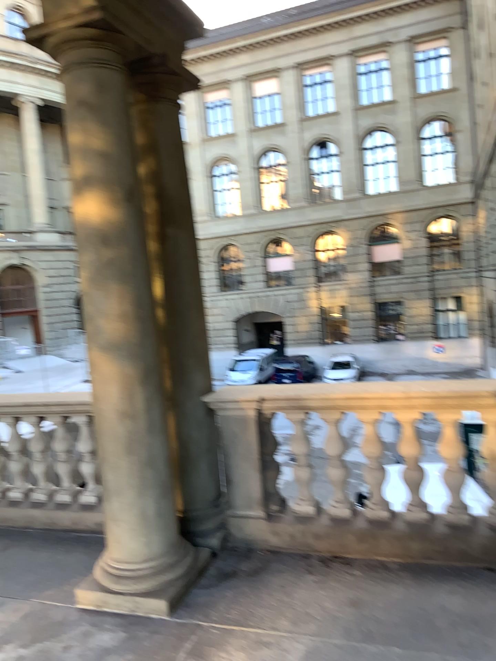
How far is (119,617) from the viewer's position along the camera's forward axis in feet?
9.38

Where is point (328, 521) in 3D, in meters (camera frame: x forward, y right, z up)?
(3.42, 0.51, -1.24)

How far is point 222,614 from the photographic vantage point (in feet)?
9.16

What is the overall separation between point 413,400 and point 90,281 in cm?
192

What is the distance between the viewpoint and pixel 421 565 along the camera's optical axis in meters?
3.11

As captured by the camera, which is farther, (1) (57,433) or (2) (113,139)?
(1) (57,433)

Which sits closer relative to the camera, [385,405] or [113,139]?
[113,139]

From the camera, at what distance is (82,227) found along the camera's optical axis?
9.61ft

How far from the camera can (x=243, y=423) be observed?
11.3ft

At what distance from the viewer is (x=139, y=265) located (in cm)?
300

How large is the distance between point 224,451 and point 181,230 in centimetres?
148

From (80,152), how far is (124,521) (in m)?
2.01

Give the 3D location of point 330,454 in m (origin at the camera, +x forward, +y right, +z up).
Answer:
(3.41, 0.52, -0.82)

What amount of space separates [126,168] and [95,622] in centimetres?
240

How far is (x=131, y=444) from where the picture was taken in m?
2.97

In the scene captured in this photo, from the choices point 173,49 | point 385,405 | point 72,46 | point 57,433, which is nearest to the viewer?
point 72,46

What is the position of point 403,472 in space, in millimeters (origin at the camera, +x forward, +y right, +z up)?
(3285, 936, -896)

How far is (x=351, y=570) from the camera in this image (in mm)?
3121

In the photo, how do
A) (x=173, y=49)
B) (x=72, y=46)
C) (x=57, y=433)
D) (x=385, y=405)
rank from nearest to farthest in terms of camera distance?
(x=72, y=46) → (x=385, y=405) → (x=173, y=49) → (x=57, y=433)

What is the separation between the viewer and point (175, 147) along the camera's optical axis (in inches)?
142

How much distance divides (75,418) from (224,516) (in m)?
1.33

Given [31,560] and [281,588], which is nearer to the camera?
[281,588]

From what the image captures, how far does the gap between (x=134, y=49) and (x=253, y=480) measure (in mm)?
2668
